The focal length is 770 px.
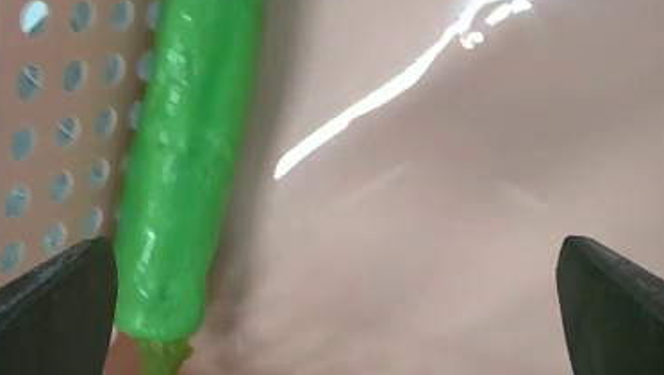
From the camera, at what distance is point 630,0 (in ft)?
0.640

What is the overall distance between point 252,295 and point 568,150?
10.9cm

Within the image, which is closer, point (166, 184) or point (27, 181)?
point (27, 181)

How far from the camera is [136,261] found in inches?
8.64

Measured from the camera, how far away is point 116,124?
0.711 feet

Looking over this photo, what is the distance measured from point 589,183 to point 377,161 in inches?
2.37

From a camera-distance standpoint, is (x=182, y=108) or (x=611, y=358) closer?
(x=611, y=358)

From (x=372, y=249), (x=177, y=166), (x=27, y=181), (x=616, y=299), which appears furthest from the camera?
(x=372, y=249)

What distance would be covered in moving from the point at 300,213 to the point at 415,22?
6.8 centimetres

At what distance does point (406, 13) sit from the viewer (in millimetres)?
214

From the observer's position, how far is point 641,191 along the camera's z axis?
206mm

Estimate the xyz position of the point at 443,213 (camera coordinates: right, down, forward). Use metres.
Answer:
(0.032, 0.007, 0.225)

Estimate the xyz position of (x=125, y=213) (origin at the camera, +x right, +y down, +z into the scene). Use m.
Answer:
(-0.059, 0.007, 0.221)

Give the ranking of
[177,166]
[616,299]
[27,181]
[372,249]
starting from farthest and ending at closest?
1. [372,249]
2. [177,166]
3. [27,181]
4. [616,299]

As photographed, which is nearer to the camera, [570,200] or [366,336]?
[570,200]

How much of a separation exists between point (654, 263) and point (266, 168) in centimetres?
11.5

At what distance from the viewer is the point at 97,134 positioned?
0.685 ft

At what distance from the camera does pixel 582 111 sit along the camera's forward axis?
20.6cm

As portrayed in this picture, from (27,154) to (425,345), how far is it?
127 millimetres

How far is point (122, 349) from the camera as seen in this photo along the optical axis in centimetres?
23.5

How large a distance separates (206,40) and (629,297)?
0.427 feet

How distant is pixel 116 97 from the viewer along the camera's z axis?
0.213 meters

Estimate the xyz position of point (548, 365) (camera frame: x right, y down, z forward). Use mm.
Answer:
(63, 52, 226)
